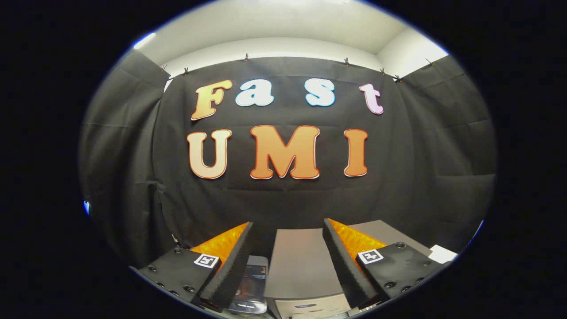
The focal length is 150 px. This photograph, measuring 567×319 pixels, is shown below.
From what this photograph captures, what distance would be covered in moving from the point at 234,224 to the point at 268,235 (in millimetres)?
221

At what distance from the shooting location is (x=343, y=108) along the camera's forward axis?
2.617ft

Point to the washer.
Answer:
(301, 266)

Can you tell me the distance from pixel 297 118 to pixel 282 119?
0.089 m

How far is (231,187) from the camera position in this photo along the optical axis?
30.50 inches

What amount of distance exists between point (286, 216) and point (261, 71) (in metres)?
1.132

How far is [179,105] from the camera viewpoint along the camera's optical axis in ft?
2.543

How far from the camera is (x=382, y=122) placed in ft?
2.642

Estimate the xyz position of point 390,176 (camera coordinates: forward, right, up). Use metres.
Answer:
(0.802, 0.701, -0.083)

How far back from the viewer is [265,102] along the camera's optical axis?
0.803 m

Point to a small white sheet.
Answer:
(442,254)

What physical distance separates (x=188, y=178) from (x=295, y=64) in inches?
47.79

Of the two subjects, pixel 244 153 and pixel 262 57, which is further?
pixel 262 57

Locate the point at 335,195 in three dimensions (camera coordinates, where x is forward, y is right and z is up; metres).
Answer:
(0.782, 0.273, -0.198)

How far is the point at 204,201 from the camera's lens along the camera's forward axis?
0.793 m

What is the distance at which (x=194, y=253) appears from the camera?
0.211ft

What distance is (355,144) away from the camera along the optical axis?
0.789m
